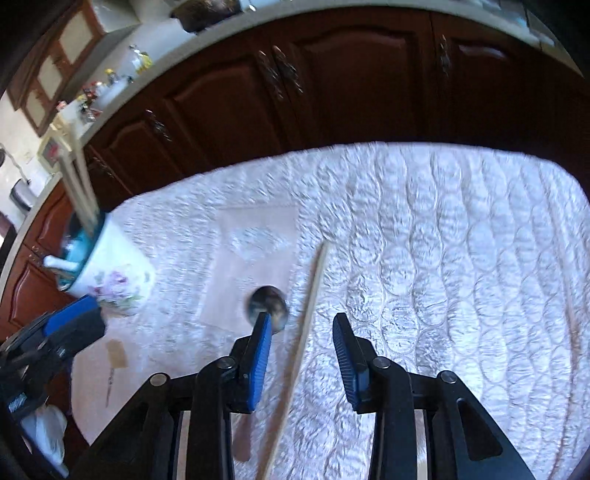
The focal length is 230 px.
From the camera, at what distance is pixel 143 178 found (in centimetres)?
74.2

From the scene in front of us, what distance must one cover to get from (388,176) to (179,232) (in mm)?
261

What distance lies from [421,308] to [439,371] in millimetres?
54

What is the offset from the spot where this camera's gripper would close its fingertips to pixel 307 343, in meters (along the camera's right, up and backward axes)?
(0.007, -0.029, -0.047)

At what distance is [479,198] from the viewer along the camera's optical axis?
15.6 centimetres

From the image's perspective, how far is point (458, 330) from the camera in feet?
0.464

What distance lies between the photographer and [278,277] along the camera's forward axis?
0.213m

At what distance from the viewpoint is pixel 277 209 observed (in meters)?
0.226

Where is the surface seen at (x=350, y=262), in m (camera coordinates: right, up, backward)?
(0.047, 0.000, -0.199)

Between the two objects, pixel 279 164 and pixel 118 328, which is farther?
pixel 118 328

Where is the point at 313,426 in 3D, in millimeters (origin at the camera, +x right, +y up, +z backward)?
(13, -124, -139)

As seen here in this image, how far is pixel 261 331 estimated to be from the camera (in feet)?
0.336

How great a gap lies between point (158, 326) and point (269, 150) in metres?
0.601

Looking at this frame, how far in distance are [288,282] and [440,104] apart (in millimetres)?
625

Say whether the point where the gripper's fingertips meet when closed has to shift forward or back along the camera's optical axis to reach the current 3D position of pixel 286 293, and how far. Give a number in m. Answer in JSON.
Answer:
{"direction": "forward", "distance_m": 0.074}

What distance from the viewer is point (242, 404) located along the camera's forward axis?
0.067 m

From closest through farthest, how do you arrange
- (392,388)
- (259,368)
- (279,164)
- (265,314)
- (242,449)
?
1. (392,388)
2. (259,368)
3. (265,314)
4. (242,449)
5. (279,164)

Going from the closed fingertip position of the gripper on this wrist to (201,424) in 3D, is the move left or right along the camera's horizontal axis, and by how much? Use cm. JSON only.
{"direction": "left", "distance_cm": 2.9}

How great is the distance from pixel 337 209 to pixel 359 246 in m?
0.041

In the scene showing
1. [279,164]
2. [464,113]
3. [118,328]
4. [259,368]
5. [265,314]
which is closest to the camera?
[259,368]

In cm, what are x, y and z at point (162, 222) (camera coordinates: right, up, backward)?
(-19.4, 5.7, -28.4)

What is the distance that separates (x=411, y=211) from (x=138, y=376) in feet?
1.136

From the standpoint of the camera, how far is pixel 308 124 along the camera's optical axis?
1.804ft

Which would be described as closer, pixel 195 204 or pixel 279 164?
pixel 279 164

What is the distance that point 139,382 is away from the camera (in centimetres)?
19.4

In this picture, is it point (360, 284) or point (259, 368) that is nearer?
point (259, 368)

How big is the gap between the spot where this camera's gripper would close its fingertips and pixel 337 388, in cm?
6.9
